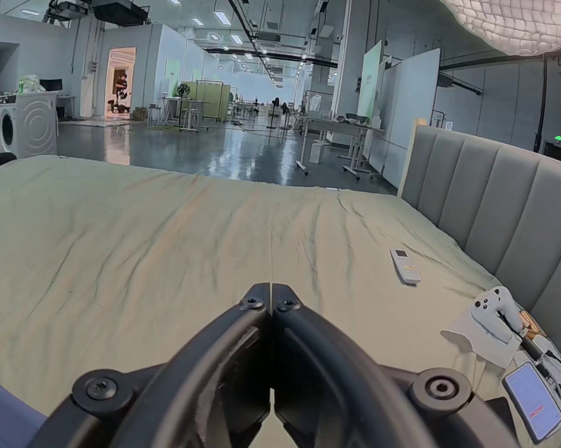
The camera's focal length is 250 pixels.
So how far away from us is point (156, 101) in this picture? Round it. Roughly 5.6 m.
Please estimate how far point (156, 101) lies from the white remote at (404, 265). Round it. Roughly 7.1 m.
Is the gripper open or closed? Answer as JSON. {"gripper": "closed"}
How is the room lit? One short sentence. The room is lit by rows of white ceiling lights.
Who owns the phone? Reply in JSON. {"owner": null, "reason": "can't tell from the photo"}
